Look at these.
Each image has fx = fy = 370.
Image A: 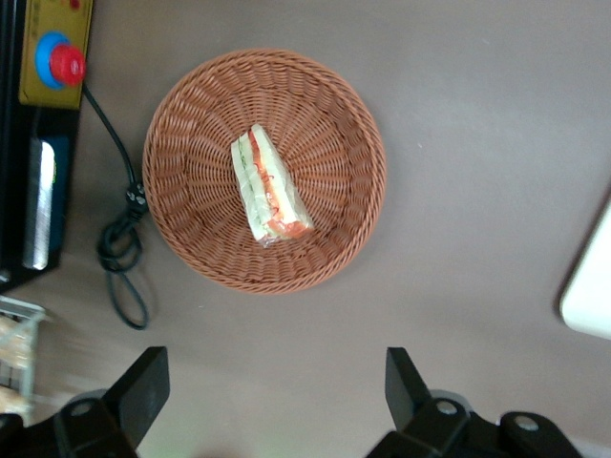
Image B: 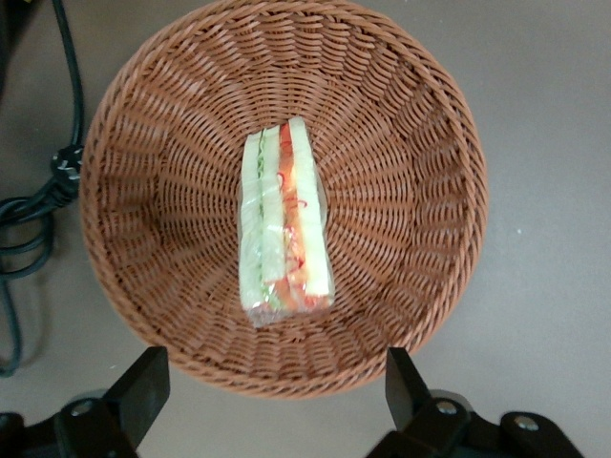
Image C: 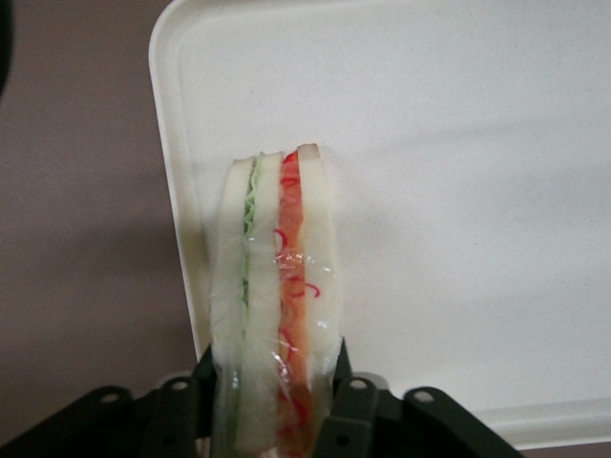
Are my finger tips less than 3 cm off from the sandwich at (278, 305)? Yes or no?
No
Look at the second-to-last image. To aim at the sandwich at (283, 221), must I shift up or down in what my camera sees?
up
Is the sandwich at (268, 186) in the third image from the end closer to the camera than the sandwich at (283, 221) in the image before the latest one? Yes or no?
No
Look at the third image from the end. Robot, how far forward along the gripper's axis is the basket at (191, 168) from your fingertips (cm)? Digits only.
34.0
